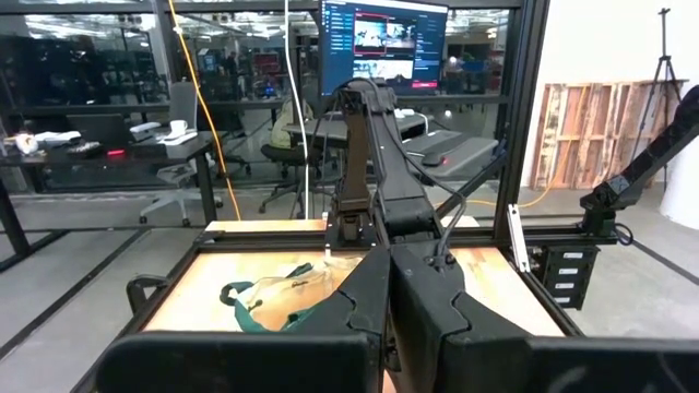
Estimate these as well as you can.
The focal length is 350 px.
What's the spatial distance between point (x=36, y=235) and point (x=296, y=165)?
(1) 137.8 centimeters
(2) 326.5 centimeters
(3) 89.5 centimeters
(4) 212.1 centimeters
(4) 212.1 centimeters

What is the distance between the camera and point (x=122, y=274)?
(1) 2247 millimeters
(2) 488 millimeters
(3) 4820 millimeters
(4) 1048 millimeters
(1) 2247 millimeters

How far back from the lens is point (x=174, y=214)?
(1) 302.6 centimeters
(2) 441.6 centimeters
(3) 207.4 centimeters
(1) 302.6 centimeters

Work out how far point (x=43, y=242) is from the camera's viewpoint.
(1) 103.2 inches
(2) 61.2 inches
(1) 103.2 inches

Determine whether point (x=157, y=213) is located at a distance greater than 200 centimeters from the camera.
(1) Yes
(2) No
(1) Yes

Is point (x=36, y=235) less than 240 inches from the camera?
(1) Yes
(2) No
(1) Yes

